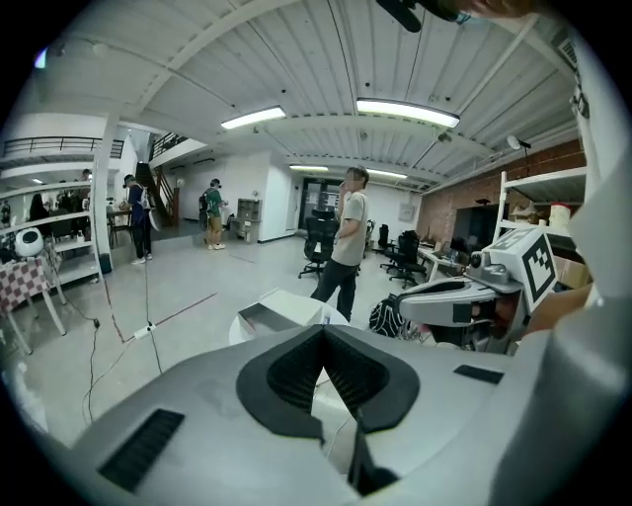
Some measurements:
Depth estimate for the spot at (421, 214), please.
about 4.29 m
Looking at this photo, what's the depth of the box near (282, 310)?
about 0.55 m
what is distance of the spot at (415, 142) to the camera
about 2.18 m
